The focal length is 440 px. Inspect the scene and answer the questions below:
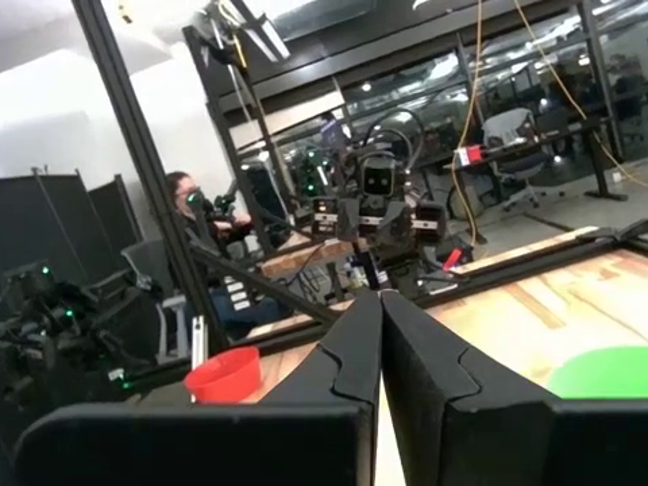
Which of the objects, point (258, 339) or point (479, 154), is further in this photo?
point (479, 154)

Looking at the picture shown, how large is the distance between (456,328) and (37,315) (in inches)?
26.78

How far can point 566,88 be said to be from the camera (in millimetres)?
3960

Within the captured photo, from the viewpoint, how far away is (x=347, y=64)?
3.979 m

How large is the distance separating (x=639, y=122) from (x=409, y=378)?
4919 millimetres

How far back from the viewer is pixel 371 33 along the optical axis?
3.936 meters

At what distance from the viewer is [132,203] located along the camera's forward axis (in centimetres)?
336.4

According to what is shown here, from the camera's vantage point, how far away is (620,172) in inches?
156.82

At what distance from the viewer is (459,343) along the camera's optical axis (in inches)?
2.97

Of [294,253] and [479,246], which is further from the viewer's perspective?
[479,246]

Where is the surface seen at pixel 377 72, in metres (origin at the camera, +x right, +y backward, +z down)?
(0.493, -4.021, -1.568)

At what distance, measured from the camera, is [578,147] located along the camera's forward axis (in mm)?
4147

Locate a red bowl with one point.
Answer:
[228, 374]

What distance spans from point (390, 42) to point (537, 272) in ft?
12.203

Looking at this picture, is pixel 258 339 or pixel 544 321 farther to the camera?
pixel 258 339

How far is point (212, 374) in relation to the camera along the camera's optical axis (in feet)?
2.351

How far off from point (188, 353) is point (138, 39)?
344.1 cm

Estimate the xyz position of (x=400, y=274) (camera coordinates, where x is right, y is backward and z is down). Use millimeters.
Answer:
(131, -752, 54)
